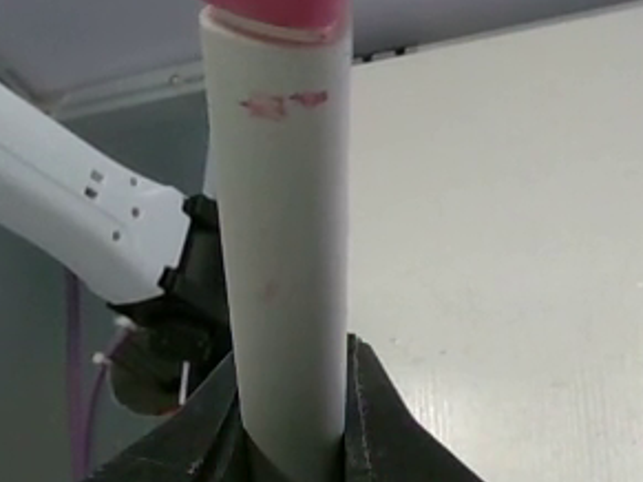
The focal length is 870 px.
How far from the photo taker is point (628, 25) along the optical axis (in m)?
0.670

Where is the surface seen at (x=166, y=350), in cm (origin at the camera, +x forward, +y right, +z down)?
(54.7, -9.7, 6.9)

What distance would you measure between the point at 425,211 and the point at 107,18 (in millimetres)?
332

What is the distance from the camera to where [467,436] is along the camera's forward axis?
549 mm

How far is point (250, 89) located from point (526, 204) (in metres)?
0.567

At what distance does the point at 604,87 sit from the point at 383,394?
0.587 metres

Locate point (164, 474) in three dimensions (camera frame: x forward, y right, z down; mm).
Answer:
(88, -16, 24)

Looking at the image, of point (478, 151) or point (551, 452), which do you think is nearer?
point (551, 452)

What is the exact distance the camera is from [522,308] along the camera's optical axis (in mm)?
581

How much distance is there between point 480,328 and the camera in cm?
58.3

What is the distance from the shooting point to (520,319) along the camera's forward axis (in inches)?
22.73

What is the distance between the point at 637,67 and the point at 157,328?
40.2 centimetres

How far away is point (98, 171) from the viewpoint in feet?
1.542

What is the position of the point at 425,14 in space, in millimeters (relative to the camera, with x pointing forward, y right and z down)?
(743, 89, -194)

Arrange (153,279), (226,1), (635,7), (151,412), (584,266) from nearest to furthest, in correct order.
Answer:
(226,1) < (153,279) < (584,266) < (151,412) < (635,7)

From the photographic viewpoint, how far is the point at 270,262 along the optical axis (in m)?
0.086

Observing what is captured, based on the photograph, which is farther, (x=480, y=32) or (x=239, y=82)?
(x=480, y=32)

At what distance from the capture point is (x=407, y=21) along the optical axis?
0.749 m

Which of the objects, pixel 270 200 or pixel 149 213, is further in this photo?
pixel 149 213

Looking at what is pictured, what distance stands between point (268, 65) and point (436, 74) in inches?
25.81

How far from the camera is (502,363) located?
56.5cm

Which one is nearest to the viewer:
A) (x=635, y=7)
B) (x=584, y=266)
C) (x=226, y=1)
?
(x=226, y=1)
